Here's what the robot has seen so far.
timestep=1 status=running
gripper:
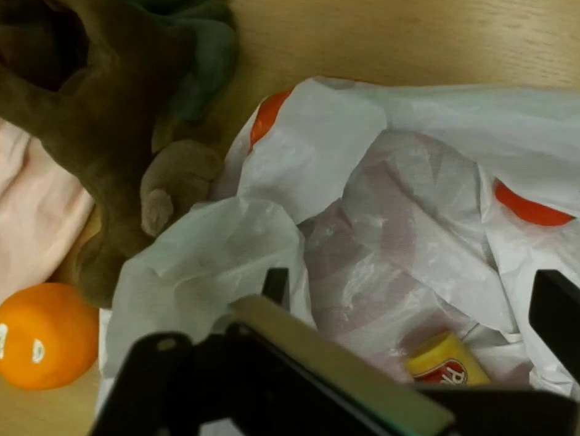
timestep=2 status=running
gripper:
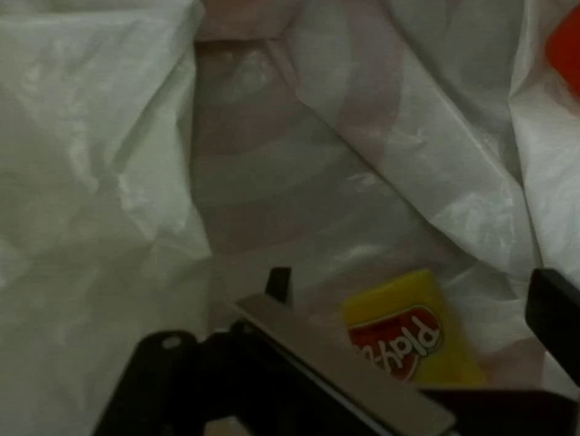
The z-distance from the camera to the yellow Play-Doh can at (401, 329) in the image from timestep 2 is 16.3 cm.
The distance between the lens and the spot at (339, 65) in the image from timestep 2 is 18.1 cm.
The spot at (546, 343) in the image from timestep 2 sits 14.4 cm from the camera.
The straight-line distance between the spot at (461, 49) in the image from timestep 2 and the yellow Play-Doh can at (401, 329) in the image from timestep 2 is 11.1 cm.
